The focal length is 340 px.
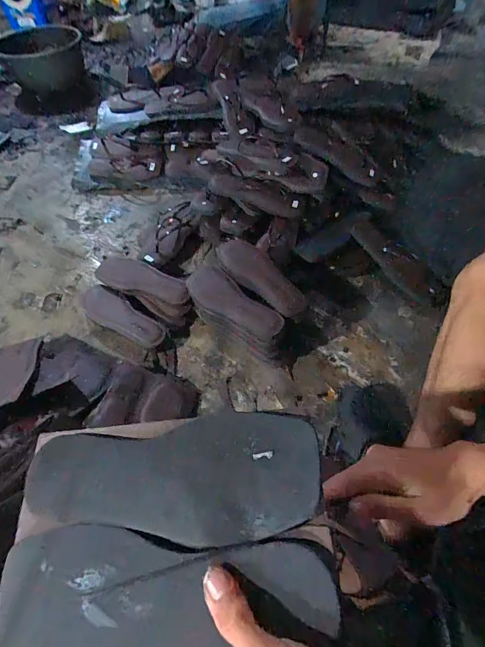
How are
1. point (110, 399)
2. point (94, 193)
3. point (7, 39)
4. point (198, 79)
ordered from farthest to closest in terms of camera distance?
point (7, 39) → point (198, 79) → point (94, 193) → point (110, 399)

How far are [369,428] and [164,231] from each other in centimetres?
67.7

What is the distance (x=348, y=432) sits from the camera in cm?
64.1

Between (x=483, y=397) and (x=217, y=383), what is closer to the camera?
(x=483, y=397)

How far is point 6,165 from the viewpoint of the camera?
46.38 inches

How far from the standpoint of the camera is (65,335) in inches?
29.84

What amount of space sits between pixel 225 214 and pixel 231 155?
18.7 centimetres

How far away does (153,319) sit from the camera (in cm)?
76.3

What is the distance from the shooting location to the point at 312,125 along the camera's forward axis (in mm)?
967

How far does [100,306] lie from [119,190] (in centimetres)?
48.4

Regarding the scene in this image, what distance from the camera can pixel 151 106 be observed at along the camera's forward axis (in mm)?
1112

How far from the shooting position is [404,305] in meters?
0.783

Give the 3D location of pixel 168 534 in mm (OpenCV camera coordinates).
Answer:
(-53, 151, 245)

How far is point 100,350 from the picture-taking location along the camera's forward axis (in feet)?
2.431

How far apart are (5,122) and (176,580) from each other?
71.56 inches

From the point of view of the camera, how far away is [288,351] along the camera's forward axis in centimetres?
74.0

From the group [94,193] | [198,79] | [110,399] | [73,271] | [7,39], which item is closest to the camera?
[110,399]

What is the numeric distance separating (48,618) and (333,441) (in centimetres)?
50.0

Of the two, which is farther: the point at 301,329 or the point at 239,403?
the point at 301,329

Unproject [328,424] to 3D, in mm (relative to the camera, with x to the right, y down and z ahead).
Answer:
(165, 193, 655)

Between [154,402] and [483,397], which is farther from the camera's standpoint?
[154,402]

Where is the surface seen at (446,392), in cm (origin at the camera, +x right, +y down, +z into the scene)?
(27.7, 9.4, 46.6)

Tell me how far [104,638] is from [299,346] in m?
0.585
